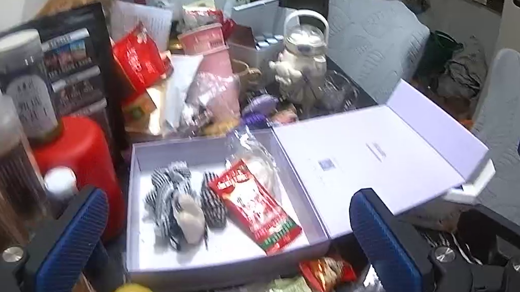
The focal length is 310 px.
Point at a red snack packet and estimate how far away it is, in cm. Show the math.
Pixel: (255, 205)
Opposite edges: (237, 222), (271, 193)
Apparent span = sqrt((271 - 237)**2 + (222 - 193)**2) = 45 px
Physical span ~ 6.0 cm
Distance from the camera = focal length * physical span / apparent span = 310 * 6.0 / 45 = 41.3 cm
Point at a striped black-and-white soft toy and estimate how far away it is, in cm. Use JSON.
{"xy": [176, 203], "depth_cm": 36.2}
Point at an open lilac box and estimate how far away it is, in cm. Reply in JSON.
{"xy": [146, 270], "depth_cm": 27.9}
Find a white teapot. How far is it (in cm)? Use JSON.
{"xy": [303, 55], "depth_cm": 60.7}
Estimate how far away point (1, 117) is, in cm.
20.9
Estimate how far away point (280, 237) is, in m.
0.37
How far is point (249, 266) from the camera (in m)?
0.30
